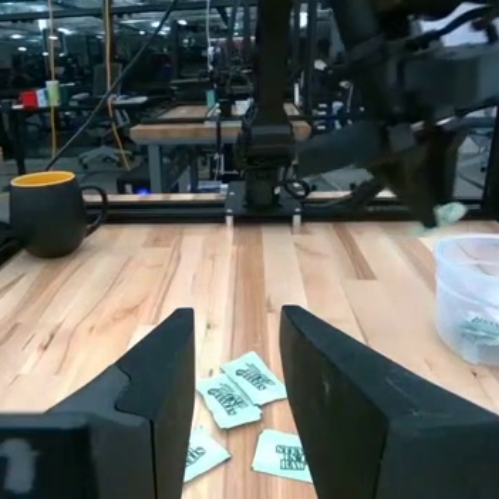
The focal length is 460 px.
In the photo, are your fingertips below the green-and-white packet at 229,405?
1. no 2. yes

1. no

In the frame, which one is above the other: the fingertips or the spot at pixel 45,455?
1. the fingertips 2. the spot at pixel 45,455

1. the fingertips

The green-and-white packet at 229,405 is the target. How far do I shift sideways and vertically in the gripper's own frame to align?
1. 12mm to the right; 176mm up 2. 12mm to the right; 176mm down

2. 12mm to the right; 176mm down

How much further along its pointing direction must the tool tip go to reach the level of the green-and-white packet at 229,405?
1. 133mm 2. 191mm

2. 191mm

